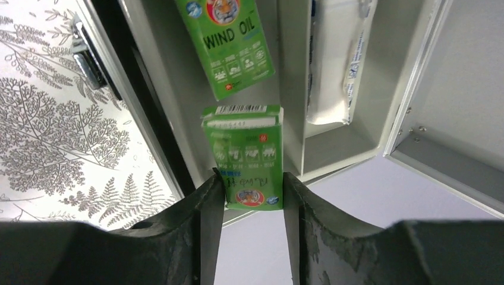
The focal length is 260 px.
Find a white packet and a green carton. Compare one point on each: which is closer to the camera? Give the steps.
White packet: at (330, 59), depth ≈ 14.5 cm
Green carton: at (246, 148), depth ≈ 11.9 cm
Depths: 11.9 < 14.5
Closer to the camera: green carton
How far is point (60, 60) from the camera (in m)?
0.182
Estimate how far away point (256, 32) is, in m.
0.122
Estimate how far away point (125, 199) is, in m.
0.285
